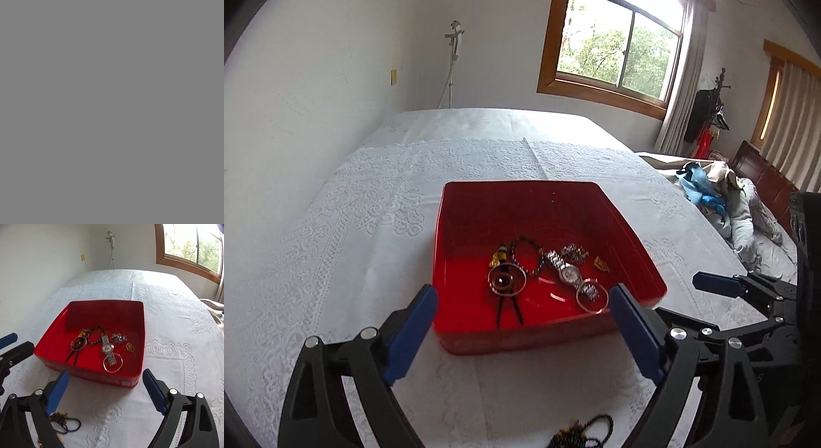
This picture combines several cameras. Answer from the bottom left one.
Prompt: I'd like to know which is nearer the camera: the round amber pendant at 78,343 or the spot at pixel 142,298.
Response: round amber pendant at 78,343

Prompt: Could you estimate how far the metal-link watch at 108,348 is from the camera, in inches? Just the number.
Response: 10.3

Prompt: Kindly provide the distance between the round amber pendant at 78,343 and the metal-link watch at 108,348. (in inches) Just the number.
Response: 3.4

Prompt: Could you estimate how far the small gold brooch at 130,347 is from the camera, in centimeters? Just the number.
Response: 26.6

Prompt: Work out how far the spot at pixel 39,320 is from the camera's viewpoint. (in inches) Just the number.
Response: 16.6

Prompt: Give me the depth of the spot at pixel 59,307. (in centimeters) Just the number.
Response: 47.0

